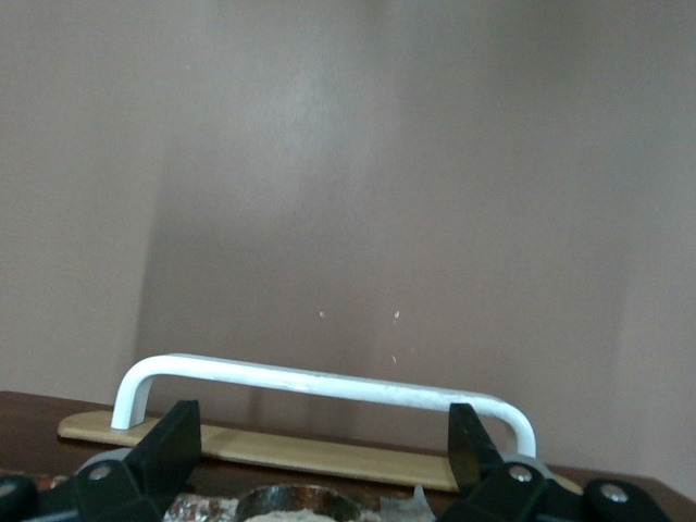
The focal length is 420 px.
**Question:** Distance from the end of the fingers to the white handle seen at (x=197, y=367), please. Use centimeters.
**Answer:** 5.5

